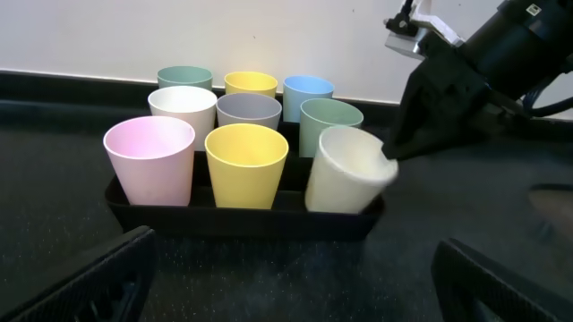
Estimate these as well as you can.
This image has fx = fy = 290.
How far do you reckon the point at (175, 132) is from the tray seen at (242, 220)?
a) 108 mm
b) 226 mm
a)
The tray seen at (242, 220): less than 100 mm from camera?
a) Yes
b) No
b)
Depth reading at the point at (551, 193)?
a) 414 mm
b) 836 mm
a)
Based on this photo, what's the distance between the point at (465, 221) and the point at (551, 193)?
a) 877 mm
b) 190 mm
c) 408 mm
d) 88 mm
b)
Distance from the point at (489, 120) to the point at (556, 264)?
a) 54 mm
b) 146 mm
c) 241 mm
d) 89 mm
c)
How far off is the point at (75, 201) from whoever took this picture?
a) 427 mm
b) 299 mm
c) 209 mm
b)
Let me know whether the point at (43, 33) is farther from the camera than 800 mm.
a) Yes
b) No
b)
